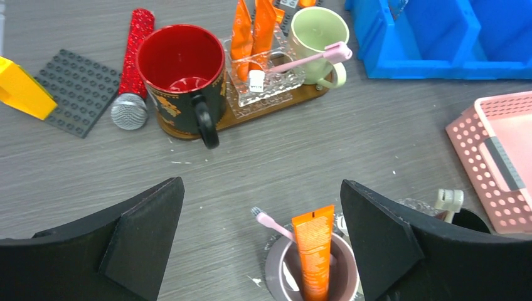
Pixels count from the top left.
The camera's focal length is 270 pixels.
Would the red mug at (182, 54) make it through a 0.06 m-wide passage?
no

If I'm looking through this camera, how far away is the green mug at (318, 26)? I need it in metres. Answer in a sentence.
The range from the camera to the green mug at (318, 26) is 0.431 m.

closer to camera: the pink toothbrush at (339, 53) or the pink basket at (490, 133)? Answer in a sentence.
In the depth comparison of the pink toothbrush at (339, 53) and the pink basket at (490, 133), the closer one is the pink toothbrush.

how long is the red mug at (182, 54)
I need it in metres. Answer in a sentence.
The maximum extent of the red mug at (182, 54) is roughly 0.143 m.

